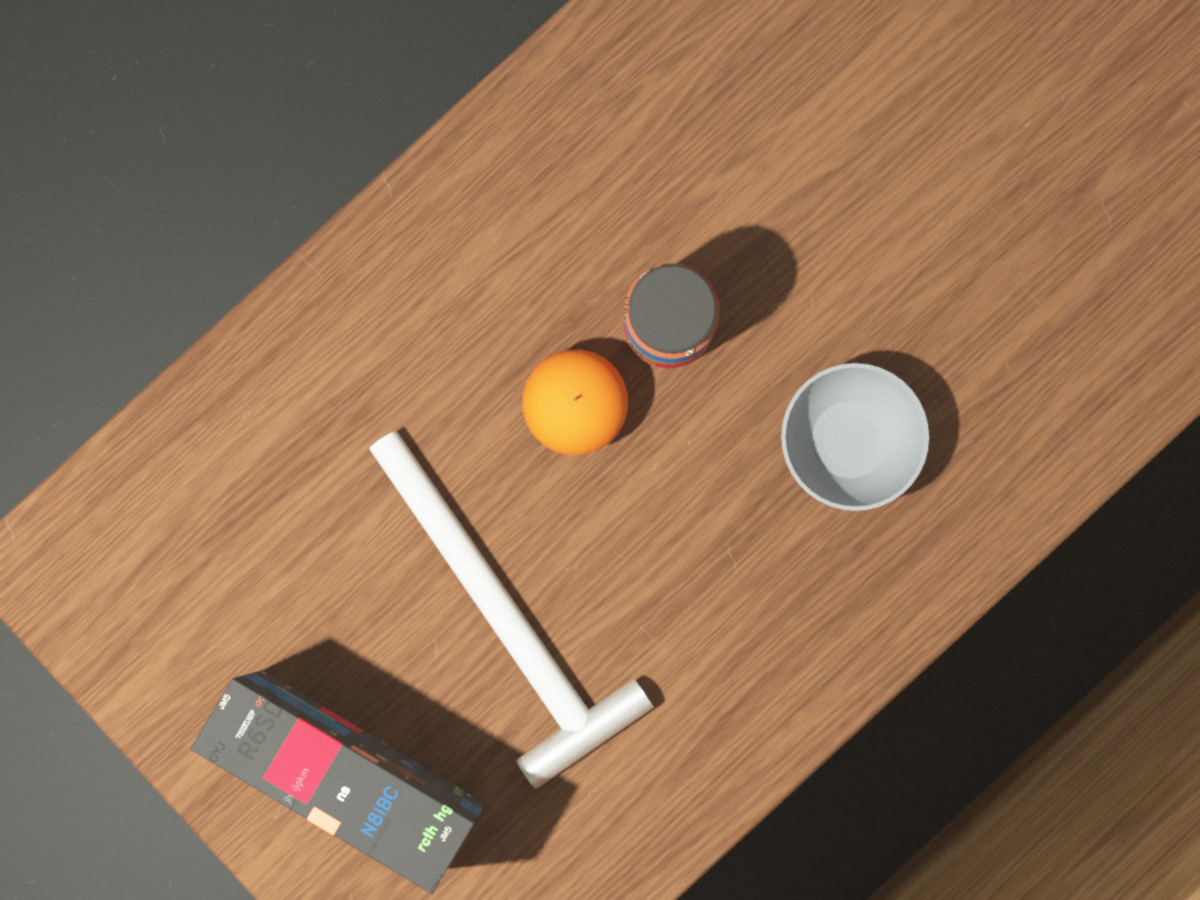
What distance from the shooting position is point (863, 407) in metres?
2.158

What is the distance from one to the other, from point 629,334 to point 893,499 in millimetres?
238

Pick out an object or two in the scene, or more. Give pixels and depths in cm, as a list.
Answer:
- bowl [855, 437]: 215.8 cm
- box [338, 777]: 198.2 cm

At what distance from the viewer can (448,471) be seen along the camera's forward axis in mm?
2162

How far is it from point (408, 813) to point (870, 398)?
1.598ft

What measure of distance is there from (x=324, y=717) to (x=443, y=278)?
35.4 cm

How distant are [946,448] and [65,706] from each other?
1212 mm

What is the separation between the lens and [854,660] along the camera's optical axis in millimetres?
2154

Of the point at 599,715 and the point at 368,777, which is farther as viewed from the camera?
the point at 599,715

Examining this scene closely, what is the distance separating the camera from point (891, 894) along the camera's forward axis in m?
2.885

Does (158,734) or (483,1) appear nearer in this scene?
(158,734)

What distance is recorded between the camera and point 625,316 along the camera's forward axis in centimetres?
205.9

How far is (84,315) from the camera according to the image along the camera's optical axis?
3008 mm

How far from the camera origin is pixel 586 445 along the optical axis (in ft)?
6.909

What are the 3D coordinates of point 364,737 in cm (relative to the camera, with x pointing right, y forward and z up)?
(-17.8, 210.9, -21.7)

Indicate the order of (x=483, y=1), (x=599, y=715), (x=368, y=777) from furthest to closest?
(x=483, y=1) → (x=599, y=715) → (x=368, y=777)

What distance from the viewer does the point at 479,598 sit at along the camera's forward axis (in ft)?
7.003

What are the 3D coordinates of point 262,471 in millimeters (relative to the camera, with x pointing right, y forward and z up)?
(-262, 2163, -17)
